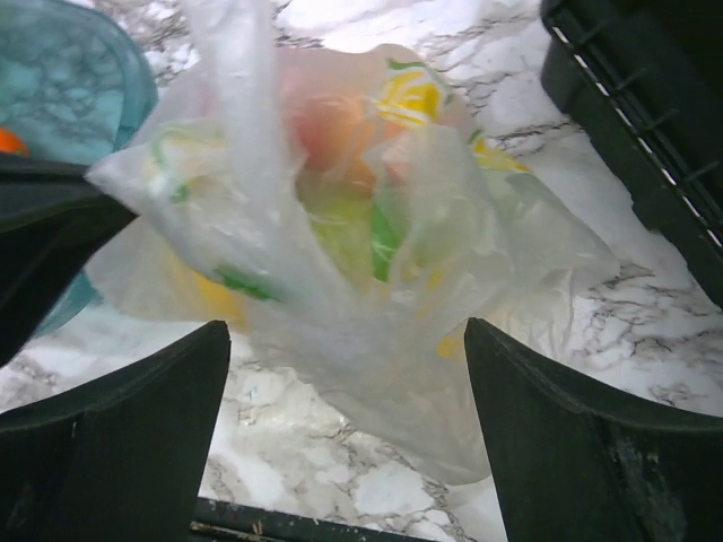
Is point (273,225) nearer than 7 centimetres to the camera or not? Answer yes or no.
No.
Tell me how far into the scene point (269,146) sits, measured from the camera. [centimeters] Roughly is fine.
15 centimetres.
Is point (377,468) more than 60 centimetres from where the picture was taken? Answer yes or no.
No.
When you look at this picture and think about how far things are from the camera, which would you say is nearer, point (506,349) or point (238,525)?
Point (506,349).
What's the spatial distance between point (673,193) and point (269,146)? [centimeters] Roughly is fine.
20 centimetres.
closer one? point (673,193) / point (132,62)
Point (673,193).
